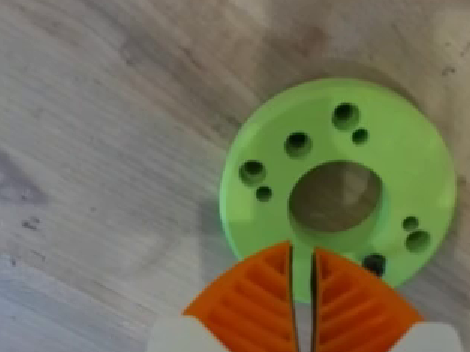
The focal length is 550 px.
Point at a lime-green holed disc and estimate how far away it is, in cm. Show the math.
Location: (331, 120)
Edges: (220, 206), (452, 166)
Span in the image = √((452 - 220)² + (206 - 166)²) = 235 px
True span ≈ 8.6 cm
Depth = focal length · true span / span in the image = 550 · 8.6 / 235 = 20.1 cm
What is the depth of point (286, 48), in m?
0.20
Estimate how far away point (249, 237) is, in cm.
21.1
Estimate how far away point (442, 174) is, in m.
0.20
